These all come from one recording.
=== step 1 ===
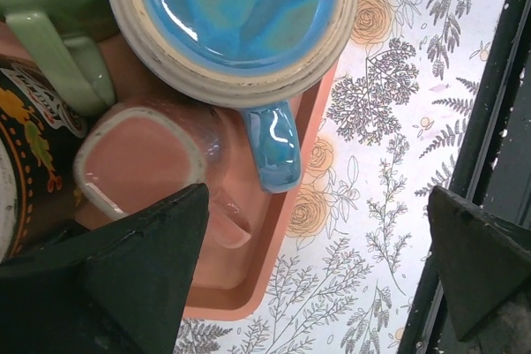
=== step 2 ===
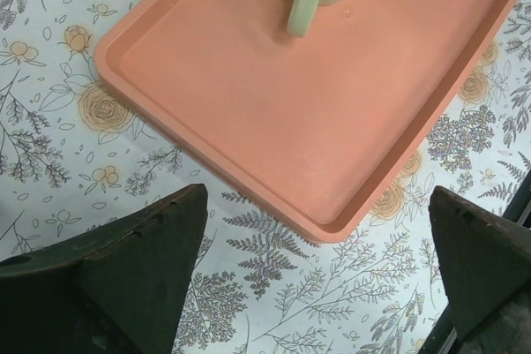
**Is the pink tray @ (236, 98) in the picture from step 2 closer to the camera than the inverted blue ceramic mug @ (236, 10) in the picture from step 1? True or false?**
false

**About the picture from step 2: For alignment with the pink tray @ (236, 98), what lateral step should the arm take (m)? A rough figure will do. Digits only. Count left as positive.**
0.06

